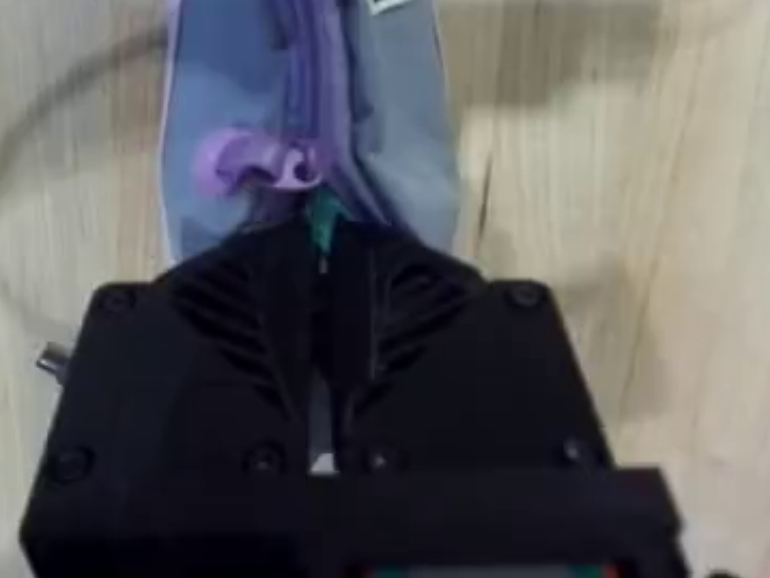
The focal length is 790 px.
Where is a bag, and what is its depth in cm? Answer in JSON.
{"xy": [302, 112], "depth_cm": 20.0}
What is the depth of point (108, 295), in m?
0.165
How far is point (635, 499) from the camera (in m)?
0.108
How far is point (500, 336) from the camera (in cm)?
15.5
